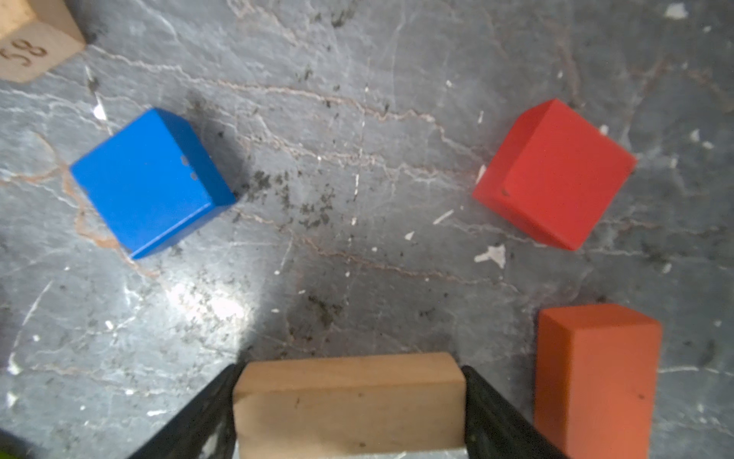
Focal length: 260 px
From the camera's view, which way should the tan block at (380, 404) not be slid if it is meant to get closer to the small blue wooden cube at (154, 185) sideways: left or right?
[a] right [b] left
[a]
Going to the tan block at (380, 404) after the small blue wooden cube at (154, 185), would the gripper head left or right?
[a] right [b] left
[a]
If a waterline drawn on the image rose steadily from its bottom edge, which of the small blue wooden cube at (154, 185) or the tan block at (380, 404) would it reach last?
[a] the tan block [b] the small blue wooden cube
[b]
